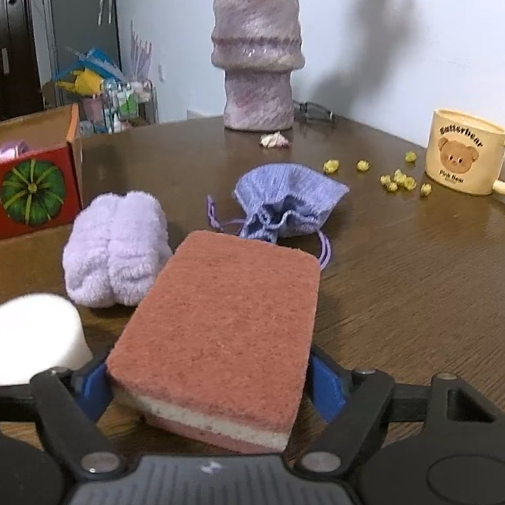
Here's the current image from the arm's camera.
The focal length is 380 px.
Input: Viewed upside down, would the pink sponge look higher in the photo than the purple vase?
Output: yes
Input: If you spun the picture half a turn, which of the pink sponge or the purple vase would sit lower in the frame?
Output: the purple vase
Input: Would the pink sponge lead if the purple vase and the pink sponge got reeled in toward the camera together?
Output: yes
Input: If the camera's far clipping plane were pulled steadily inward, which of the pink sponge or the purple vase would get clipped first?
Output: the purple vase
